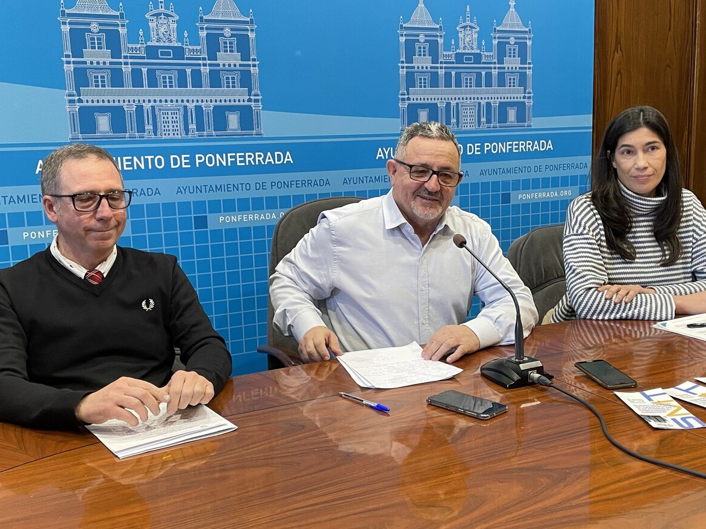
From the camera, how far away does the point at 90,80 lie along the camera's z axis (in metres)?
2.81

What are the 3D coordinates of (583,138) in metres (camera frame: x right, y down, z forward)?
(1.13, -0.62, 3.81)

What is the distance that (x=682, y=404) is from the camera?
1.45 metres

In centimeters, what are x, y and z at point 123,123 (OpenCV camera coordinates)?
(-83, -51, 288)

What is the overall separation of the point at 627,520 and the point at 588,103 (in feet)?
10.1

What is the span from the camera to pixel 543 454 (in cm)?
124

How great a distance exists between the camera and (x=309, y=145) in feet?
10.5

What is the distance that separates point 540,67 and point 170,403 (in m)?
2.80

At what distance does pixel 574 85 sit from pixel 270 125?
1.55 meters

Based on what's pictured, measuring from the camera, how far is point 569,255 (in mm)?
2350

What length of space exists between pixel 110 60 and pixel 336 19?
915 millimetres

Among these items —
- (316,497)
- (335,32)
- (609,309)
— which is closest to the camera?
(316,497)

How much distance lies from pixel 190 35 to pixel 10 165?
80 centimetres

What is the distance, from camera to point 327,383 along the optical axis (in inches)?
64.6

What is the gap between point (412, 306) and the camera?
7.47 feet

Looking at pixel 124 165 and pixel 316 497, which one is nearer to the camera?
pixel 316 497

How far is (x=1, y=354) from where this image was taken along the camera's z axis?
5.19ft

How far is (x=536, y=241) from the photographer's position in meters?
2.64

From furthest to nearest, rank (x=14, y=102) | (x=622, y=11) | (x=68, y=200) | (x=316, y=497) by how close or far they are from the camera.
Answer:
(x=622, y=11) > (x=14, y=102) > (x=68, y=200) > (x=316, y=497)

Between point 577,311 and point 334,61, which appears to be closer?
point 577,311

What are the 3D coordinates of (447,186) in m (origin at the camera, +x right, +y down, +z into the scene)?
(0.27, -0.22, 2.20)

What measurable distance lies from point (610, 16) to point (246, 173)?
199 centimetres
